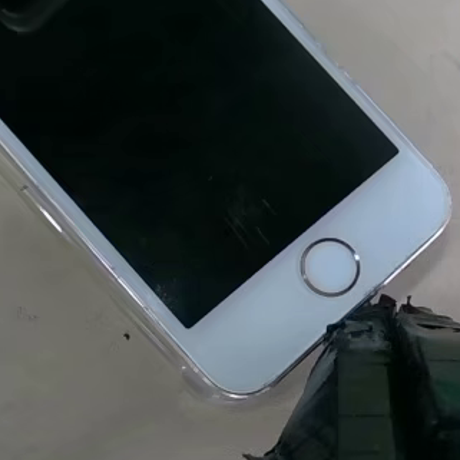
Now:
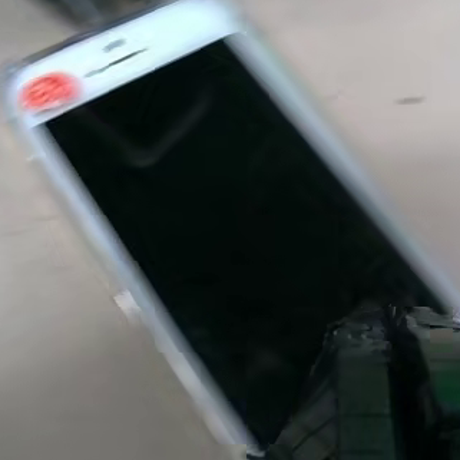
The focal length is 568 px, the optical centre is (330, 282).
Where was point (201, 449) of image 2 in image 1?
[97, 328]
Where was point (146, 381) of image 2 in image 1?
[29, 254]
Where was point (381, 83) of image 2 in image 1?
out of view
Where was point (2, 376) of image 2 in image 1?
out of view
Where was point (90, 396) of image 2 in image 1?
out of view
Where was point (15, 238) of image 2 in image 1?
out of view
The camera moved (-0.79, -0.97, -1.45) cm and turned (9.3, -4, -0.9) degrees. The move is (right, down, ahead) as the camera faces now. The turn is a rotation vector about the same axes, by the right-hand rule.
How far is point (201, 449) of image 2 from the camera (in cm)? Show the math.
Same point in image 1: (97, 328)
Lens distortion: small
Corrected for the turn = (97, 328) rotated by (-9.3, 4, 0.9) degrees = (135, 417)
Disparity in x = 135 − 201 = -66 px
Pixels from centre = 135 − 330 = -195 px
Depth = (focal length × move right − pixels from centre × move ahead) / disparity = (568 × (-0.79) − (-195) × (-1.45)) / (-66) = (-448.72 − 282.75) / (-66) = -731.47 / (-66) = 11.1 cm
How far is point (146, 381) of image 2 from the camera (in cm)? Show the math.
Same point in image 1: (29, 254)
Lens distortion: small
Corrected for the turn = (29, 254) rotated by (-9.3, 4, 0.9) degrees = (77, 342)
Disparity in x = 77 − 146 = -69 px
Pixels from centre = 77 − 330 = -253 px
Depth = (focal length × move right − pixels from centre × move ahead) / disparity = (568 × (-0.79) − (-253) × (-1.45)) / (-69) = (-448.72 − 366.85) / (-69) = -815.57 / (-69) = 11.8 cm
